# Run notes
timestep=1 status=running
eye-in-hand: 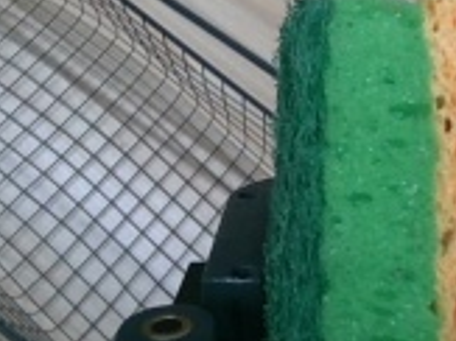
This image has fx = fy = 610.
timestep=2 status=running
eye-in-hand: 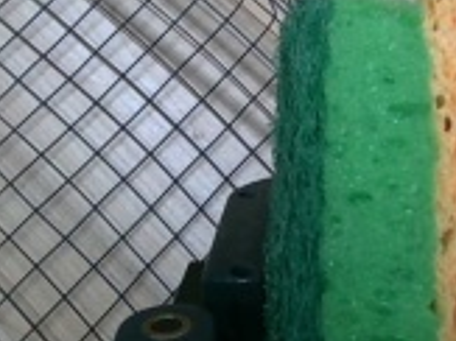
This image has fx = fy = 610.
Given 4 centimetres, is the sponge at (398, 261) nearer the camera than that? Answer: No
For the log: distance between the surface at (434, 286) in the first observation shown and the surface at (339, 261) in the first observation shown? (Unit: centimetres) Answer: 1.1 centimetres
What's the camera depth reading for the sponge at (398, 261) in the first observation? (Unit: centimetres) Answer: 6.4 centimetres
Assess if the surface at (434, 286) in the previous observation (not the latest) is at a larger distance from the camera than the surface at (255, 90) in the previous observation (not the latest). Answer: No
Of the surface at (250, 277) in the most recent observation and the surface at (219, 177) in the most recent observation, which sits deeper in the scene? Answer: The surface at (219, 177) in the most recent observation
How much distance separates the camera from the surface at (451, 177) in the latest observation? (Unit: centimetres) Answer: 6.5 centimetres
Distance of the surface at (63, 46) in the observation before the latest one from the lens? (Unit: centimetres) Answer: 37.6 centimetres
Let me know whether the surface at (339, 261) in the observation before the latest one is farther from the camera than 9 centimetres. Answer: No
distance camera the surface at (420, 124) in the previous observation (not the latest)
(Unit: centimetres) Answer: 6.8 centimetres
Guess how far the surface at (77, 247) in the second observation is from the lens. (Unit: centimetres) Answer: 20.3 centimetres
